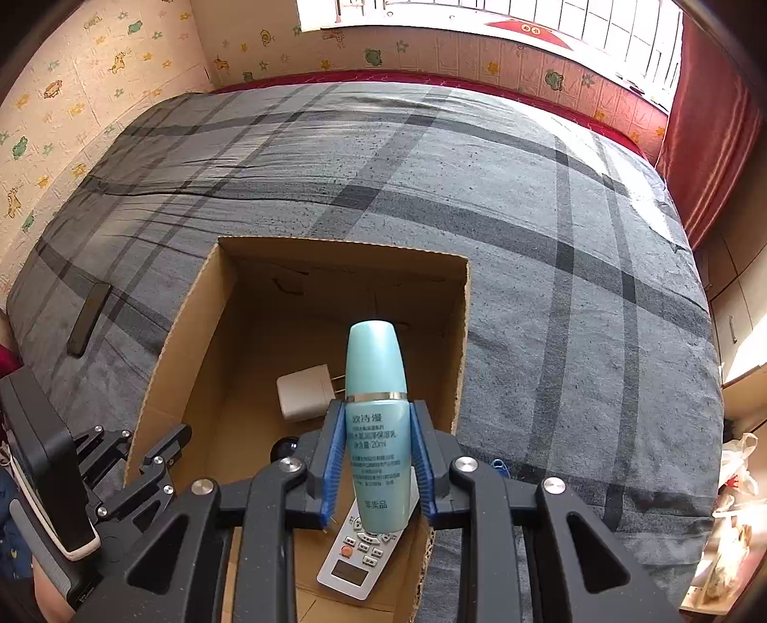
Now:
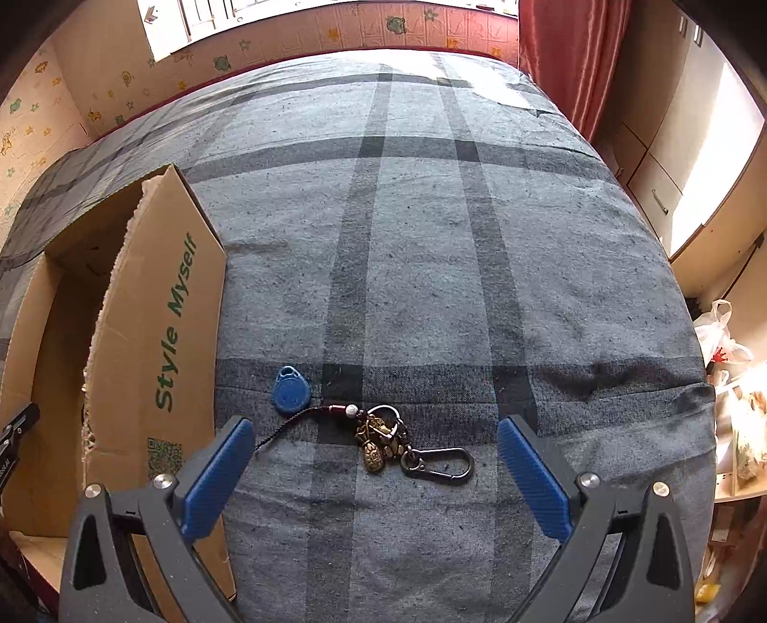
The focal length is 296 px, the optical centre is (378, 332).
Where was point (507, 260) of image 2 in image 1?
[637, 408]
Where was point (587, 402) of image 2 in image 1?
[644, 514]
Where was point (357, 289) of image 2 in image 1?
[553, 410]
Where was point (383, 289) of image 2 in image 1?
[568, 415]
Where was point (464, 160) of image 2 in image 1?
[626, 298]
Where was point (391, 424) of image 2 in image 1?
hidden
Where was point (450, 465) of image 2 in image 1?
hidden
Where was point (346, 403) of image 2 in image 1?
hidden
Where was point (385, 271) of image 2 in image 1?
[571, 400]
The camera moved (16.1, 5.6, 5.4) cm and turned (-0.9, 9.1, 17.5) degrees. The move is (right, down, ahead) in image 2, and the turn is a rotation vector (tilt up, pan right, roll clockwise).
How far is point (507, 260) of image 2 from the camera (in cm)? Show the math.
In image 1: (637, 408)
Lens distortion: too large to triangulate
Depth by eye ≈ 22.2 cm
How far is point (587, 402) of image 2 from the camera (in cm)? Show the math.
In image 1: (644, 514)
Lens distortion: too large to triangulate
Depth by eye ≈ 17.0 cm
